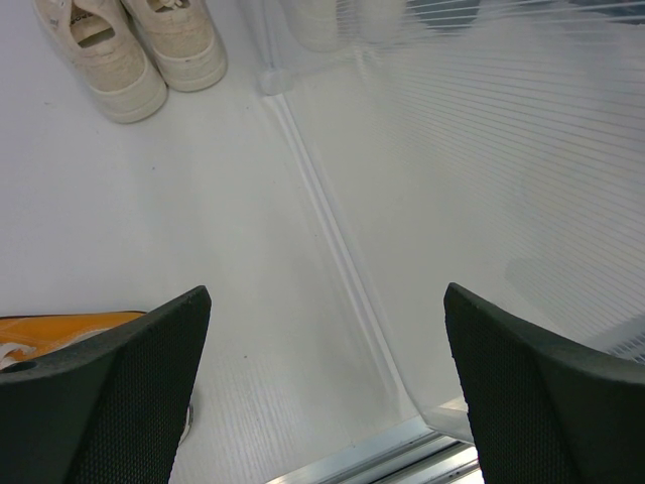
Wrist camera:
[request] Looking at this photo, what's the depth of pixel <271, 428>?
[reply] about 14.0 inches
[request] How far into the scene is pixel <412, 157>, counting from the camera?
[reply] about 17.7 inches
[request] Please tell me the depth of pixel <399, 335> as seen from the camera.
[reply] about 15.1 inches
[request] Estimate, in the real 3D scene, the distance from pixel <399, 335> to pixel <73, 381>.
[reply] about 13.4 inches
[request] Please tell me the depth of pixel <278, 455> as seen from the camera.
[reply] about 13.7 inches
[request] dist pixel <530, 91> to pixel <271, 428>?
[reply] about 19.1 inches
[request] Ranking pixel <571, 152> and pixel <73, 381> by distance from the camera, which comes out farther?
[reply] pixel <571, 152>
